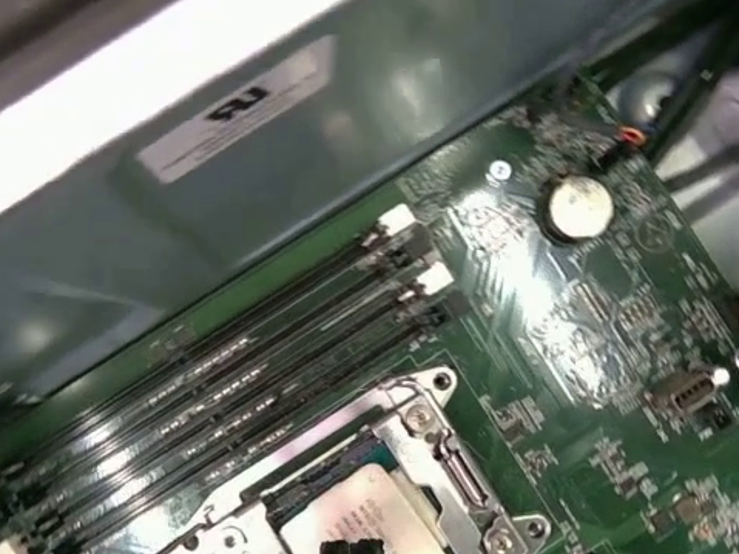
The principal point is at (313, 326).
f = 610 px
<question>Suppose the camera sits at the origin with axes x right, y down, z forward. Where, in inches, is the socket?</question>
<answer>[1.9, 2.0, 7.5]</answer>
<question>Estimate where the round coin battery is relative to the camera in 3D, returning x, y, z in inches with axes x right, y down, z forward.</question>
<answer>[3.3, -1.5, 7.6]</answer>
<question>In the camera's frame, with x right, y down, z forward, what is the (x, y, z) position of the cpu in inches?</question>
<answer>[1.0, 2.4, 7.4]</answer>
